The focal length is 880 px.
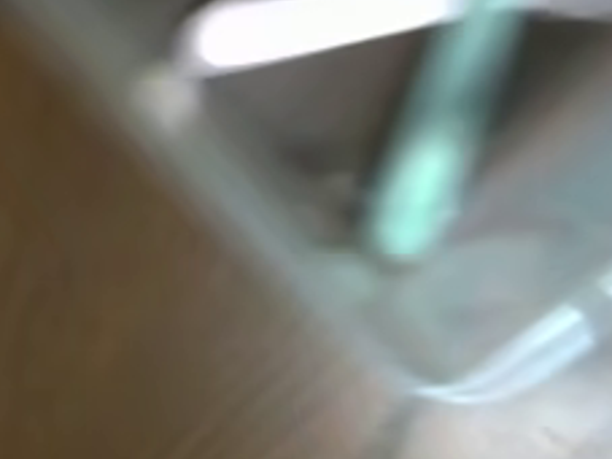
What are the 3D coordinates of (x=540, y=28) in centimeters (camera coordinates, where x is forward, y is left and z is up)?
(29.0, -7.0, 6.2)

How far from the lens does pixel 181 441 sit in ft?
1.001

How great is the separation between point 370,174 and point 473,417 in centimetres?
8.9

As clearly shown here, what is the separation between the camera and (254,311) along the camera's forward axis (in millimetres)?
299

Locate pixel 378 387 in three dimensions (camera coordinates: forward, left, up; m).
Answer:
(0.307, -0.023, -0.053)

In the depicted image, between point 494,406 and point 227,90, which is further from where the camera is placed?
point 494,406

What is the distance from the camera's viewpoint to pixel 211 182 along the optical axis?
29.0 cm

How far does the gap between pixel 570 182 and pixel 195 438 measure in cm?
14.9

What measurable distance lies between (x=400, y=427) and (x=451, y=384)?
2.3cm

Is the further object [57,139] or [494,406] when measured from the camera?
[494,406]

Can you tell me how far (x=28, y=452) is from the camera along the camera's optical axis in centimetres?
30.1

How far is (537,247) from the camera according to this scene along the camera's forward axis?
302 mm

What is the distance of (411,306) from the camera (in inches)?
11.91

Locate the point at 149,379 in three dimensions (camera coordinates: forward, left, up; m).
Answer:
(0.300, 0.055, -0.052)

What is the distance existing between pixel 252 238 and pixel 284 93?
0.049 metres

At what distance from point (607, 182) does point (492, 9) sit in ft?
0.216

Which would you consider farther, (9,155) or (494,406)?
(494,406)

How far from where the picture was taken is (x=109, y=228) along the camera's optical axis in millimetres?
290

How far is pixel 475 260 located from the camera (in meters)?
0.301

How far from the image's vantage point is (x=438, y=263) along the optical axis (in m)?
0.301
